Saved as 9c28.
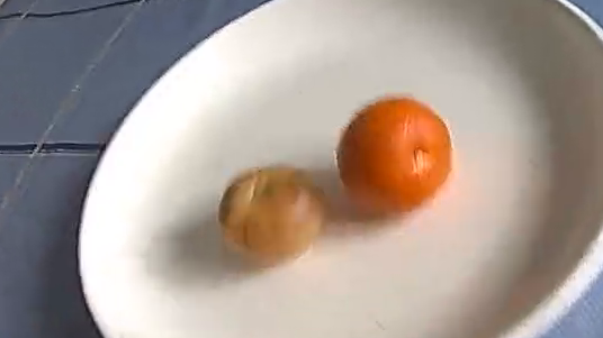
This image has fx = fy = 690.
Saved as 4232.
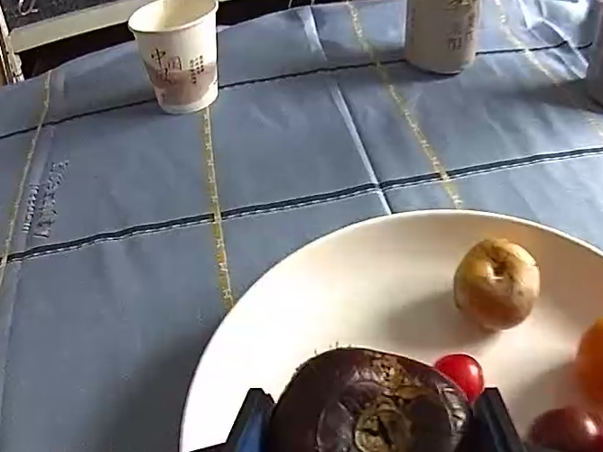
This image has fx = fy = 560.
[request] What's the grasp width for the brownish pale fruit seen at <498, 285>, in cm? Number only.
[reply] 4
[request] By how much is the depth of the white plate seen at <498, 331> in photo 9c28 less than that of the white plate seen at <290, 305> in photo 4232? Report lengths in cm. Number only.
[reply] 4
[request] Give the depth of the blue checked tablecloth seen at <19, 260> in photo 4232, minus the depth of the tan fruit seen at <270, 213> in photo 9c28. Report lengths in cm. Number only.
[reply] 5
